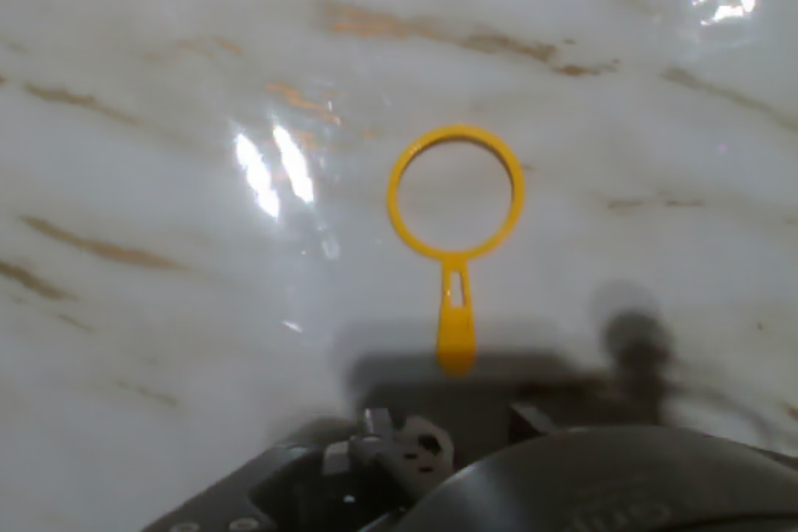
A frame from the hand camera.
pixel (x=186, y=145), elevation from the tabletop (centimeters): 0.0
